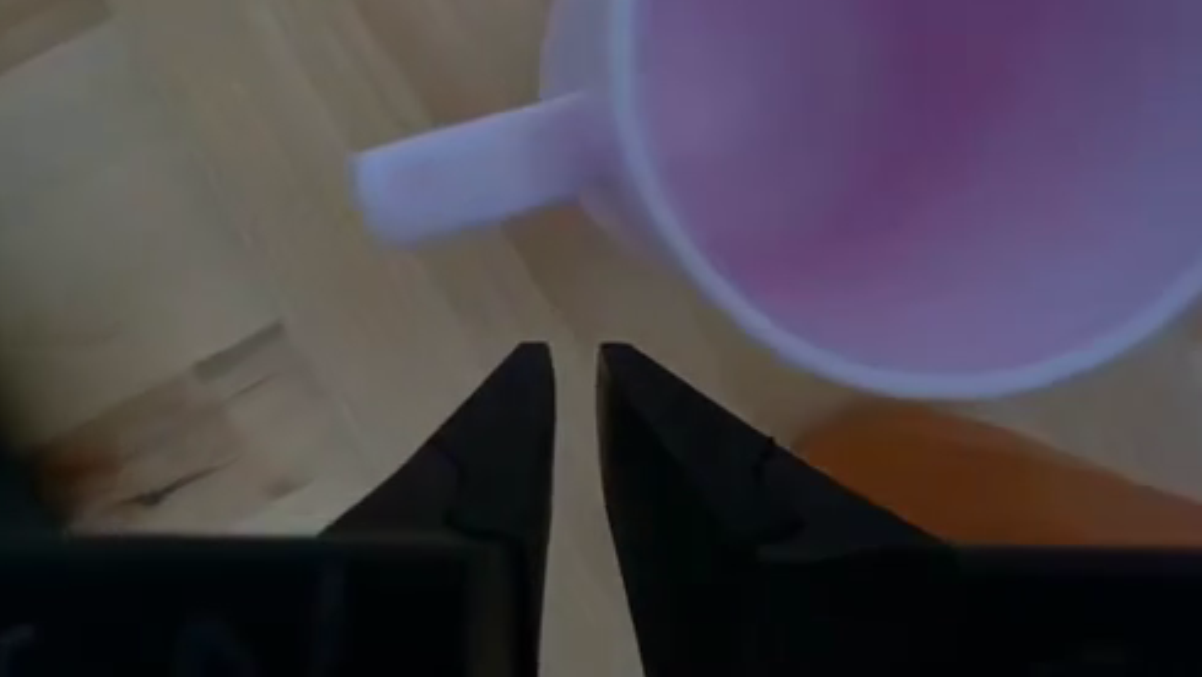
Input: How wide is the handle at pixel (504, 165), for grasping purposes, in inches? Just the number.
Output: 0.5
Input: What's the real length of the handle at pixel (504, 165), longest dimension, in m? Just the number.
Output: 0.031
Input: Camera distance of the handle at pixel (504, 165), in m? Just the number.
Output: 0.102
